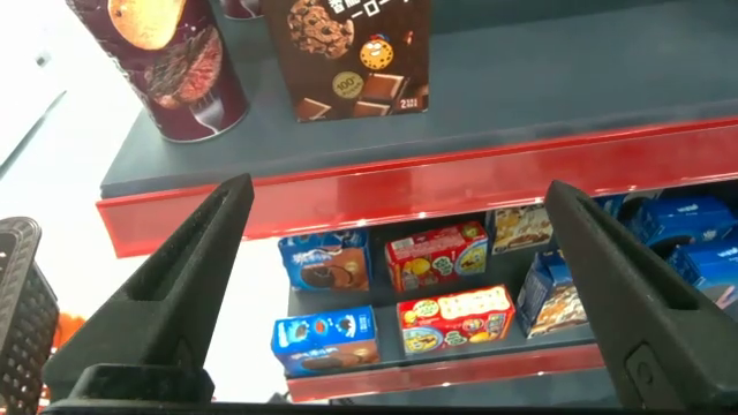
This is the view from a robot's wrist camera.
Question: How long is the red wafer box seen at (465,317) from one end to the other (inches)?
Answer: about 5.6 in

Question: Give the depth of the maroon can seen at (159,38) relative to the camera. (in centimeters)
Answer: about 20.2 cm

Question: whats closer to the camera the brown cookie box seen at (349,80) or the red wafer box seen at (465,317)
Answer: the brown cookie box

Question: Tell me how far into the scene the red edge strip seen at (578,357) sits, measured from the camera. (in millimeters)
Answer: about 518 mm

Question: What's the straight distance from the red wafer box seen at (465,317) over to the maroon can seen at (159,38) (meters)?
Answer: about 0.412 m

